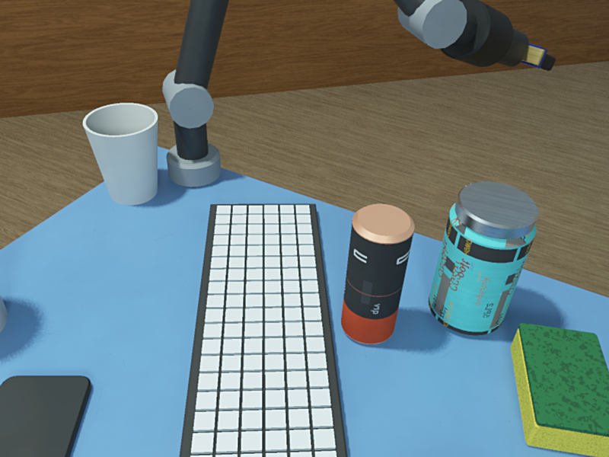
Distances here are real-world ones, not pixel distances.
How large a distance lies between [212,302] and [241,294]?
31 millimetres

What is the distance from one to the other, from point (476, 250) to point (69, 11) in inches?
93.51

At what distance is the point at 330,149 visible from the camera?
2.431m

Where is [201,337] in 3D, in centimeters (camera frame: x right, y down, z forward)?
(-9.6, 10.1, 52.4)

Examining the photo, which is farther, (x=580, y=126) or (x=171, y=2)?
(x=580, y=126)

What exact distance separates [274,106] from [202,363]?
235.1 cm

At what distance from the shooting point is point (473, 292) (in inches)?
20.27

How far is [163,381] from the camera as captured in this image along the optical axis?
0.500 metres

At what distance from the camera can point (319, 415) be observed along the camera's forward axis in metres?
0.460

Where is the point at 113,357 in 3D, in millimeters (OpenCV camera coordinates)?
(-176, 119, 519)

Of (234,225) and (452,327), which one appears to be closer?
(452,327)

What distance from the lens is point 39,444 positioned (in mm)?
440

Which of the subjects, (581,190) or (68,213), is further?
(581,190)

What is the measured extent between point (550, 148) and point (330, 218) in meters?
2.130

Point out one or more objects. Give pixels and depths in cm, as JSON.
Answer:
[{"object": "sponge", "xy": [562, 389], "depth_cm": 46.6}, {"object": "cup", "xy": [125, 152], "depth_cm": 64.7}]

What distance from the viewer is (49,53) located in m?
2.436

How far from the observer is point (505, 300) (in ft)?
1.732

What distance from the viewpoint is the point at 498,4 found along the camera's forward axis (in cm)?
292.6
